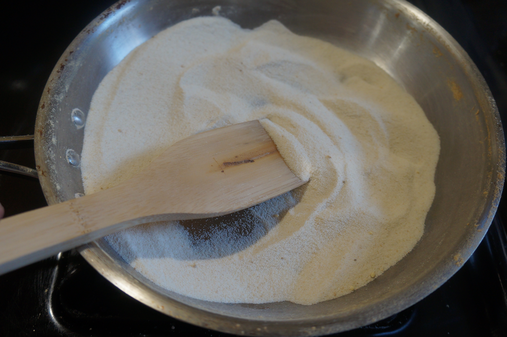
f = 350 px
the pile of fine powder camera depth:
0.228 meters.
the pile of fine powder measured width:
0.230 meters.
